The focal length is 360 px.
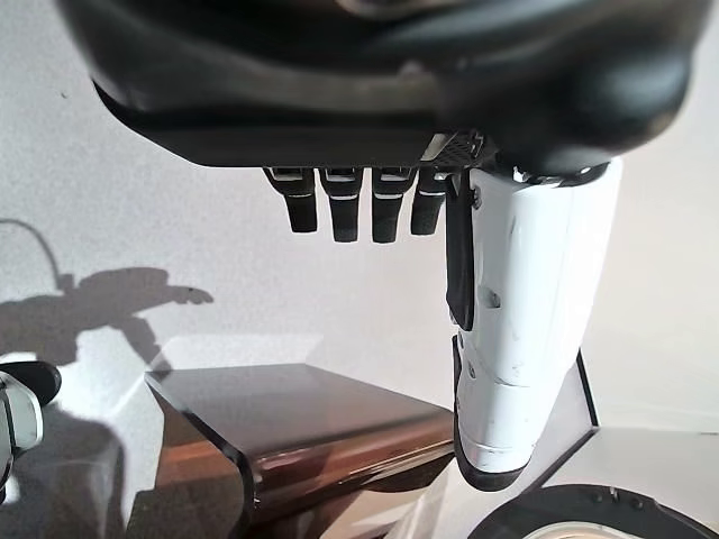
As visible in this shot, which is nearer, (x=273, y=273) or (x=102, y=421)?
(x=102, y=421)

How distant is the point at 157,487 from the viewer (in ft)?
1.58

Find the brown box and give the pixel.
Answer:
(305,417)

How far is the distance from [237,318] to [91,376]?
20.2 cm

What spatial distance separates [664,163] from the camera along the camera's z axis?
1275mm

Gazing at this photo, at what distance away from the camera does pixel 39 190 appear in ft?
1.54

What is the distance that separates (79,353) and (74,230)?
6.30 inches

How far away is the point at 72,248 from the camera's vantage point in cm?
47.8

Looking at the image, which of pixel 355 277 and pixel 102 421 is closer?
pixel 102 421

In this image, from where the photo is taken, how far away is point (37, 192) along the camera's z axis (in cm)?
46.9

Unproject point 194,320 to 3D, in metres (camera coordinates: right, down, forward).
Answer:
(-0.263, 0.086, 0.559)

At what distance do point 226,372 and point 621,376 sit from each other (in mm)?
1516

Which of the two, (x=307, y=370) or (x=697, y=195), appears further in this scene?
(x=697, y=195)

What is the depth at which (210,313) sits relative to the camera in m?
0.58

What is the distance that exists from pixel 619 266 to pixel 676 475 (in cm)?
69.7

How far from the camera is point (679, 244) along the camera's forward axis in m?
1.28

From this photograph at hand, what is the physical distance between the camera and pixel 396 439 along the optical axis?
0.33m

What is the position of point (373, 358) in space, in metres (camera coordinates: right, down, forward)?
(0.013, 0.205, 0.793)
